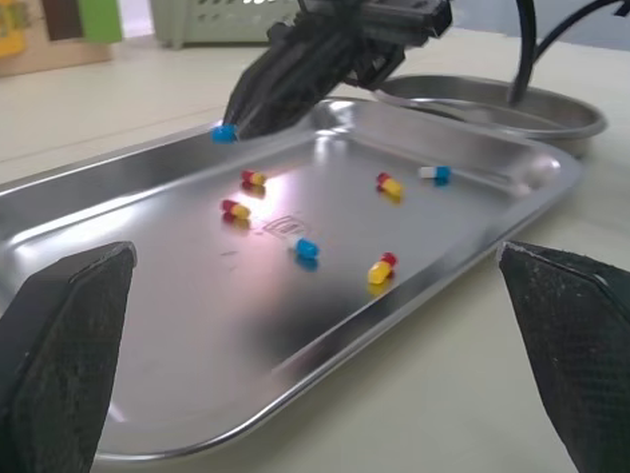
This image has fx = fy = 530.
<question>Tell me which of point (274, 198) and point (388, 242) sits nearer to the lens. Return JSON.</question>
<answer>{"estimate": "point (388, 242)"}</answer>
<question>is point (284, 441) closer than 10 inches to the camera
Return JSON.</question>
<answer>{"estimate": true}</answer>
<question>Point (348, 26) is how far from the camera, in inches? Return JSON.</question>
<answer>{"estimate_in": 9.2}</answer>
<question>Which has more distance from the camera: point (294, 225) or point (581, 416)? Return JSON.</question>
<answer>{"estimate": "point (294, 225)"}</answer>
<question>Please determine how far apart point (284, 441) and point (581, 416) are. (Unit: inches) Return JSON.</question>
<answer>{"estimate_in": 4.0}</answer>
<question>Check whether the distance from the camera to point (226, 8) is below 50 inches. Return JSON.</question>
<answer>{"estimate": true}</answer>
